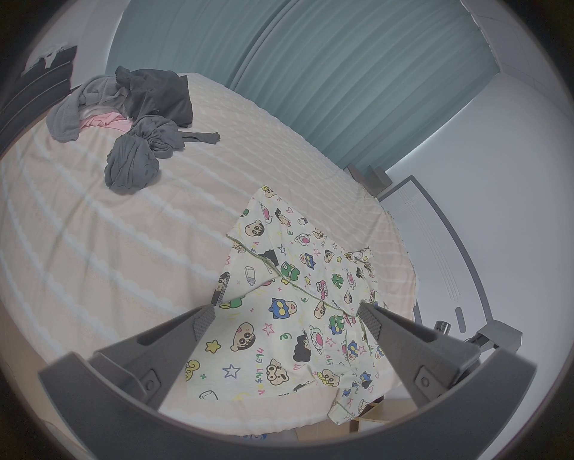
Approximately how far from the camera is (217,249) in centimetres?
27.5

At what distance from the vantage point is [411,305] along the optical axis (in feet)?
1.889

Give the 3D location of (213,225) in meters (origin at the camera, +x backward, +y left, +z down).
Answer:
(-0.296, 0.149, -0.009)

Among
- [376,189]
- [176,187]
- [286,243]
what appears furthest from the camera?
[376,189]

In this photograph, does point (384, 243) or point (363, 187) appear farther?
point (363, 187)

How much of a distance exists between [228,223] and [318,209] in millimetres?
374

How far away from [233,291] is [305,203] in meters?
0.398

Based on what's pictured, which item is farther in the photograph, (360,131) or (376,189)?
(376,189)

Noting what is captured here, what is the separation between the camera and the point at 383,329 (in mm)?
65

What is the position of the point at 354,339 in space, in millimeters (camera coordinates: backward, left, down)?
(-327, -174, 282)

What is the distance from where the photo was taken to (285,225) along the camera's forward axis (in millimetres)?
414

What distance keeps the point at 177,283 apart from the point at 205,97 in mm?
859

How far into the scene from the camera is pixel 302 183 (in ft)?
2.075

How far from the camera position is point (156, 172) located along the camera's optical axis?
0.239 m

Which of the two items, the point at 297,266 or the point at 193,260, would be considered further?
the point at 297,266

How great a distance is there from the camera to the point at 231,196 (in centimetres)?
36.3

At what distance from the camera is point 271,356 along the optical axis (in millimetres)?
221

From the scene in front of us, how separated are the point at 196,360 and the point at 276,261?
0.227 meters

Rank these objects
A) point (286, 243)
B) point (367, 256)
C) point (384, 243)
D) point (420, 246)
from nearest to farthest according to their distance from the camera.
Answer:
point (286, 243) → point (367, 256) → point (384, 243) → point (420, 246)

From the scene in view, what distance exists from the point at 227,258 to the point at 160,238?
12.5cm

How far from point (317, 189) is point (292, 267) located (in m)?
0.448

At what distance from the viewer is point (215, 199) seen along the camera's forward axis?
0.329 meters

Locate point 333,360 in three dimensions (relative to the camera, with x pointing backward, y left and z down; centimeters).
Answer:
(-26.7, -10.2, 28.6)
